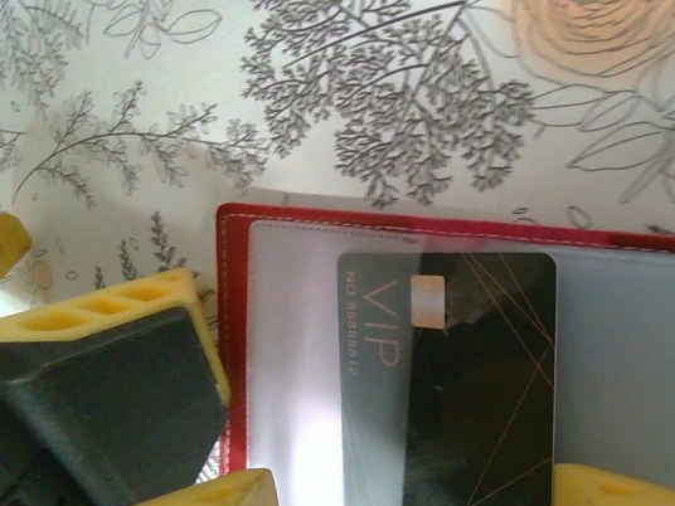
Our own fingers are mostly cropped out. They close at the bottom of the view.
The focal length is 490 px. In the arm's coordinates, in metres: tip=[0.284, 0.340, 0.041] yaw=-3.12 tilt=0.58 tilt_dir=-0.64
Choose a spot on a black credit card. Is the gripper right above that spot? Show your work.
Black credit card: at (446, 332)
Where the gripper would land: (448, 455)
Offset right in the image ≈ 0.001 m
Offset up in the image ≈ 0.027 m
Image right, in the arm's axes = (cos(yaw), sin(yaw)) = (cos(-3.12), sin(-3.12)) = (-1.000, -0.022)
Image up, in the arm's axes = (-sin(yaw), cos(yaw)) = (0.022, -1.000)
Move = offset right × image right + offset up × image up = 0.001 × (-1.000, -0.022) + 0.027 × (0.022, -1.000) = (0.000, -0.027) m
Target = tip + move = (0.284, 0.340) + (0.000, -0.027) = (0.284, 0.313) m
Distance to move = √(0.000² + (-0.027)²) = 0.027 m
Lined up (within 0.02 m)? 0.027 ≥ 0.02, so no
